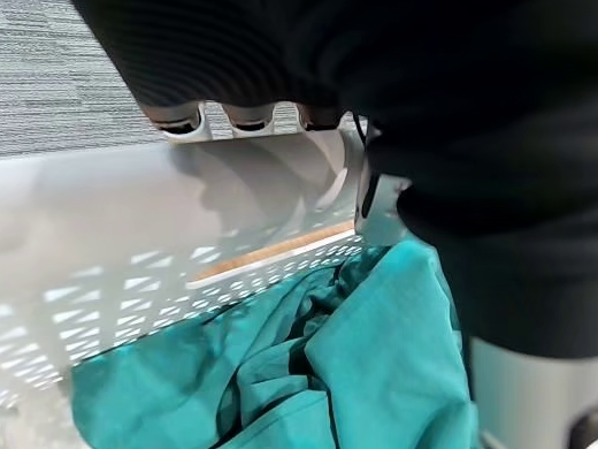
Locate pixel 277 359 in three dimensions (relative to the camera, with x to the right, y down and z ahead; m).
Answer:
(-0.010, 0.065, 0.170)

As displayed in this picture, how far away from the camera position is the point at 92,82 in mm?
614

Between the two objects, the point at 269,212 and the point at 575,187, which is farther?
the point at 269,212

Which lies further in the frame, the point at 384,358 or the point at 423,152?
the point at 384,358

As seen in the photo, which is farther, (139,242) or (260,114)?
(260,114)

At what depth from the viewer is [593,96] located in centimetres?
4.0

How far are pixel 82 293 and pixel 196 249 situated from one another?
0.028 meters

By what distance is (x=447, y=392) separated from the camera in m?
0.162

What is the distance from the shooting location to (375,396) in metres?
0.160

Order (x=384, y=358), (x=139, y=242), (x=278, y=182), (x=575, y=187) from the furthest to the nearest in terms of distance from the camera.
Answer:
(x=384, y=358) > (x=278, y=182) > (x=139, y=242) > (x=575, y=187)

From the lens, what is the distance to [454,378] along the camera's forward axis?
16.4 cm

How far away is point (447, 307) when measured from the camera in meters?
0.175

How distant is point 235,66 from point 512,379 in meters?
0.077

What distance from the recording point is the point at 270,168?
0.334ft

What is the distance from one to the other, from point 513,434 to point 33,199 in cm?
10.0

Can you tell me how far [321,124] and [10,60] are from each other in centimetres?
67.4

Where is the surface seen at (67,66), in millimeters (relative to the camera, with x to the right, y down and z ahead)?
(-379, -257, 603)

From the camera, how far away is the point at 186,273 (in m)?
0.105

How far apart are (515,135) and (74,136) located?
66.2 cm

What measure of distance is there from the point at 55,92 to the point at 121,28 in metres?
0.649

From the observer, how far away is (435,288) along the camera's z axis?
0.575ft

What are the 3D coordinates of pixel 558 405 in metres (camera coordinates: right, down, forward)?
(0.043, 0.030, 0.059)

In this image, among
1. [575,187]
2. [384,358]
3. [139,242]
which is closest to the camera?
[575,187]
